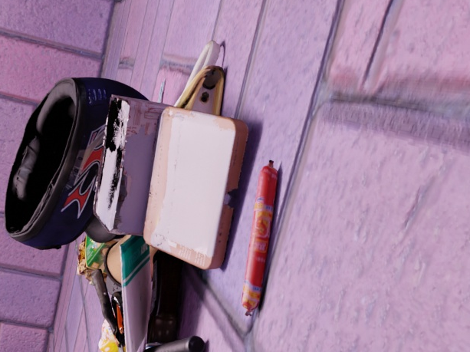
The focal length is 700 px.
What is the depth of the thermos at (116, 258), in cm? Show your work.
Opposite edges: (115, 281), (157, 248)
Actual span parallel to the image plane: about 8.7 cm
Span in pixels = sqrt((157 - 115)^2 + (281 - 248)^2) = 53 px
Distance from the camera = focal length * actual span / span in pixels = 700 * 8.7 / 53 = 114.9 cm
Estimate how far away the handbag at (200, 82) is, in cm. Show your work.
Opposite edges: (213, 40), (198, 112)
Actual span parallel to the image plane: about 10.9 cm
Span in pixels = sqrt((213 - 198)^2 + (112 - 40)^2) = 74 px
Distance from the camera = focal length * actual span / span in pixels = 700 * 10.9 / 74 = 103.1 cm
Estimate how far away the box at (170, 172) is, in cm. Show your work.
Opposite edges: (183, 108), (156, 249)
Actual span parallel to the image plane: about 18.2 cm
Span in pixels = sqrt((183 - 156)^2 + (249 - 108)^2) = 144 px
Distance from the camera = focal length * actual span / span in pixels = 700 * 18.2 / 144 = 88.5 cm
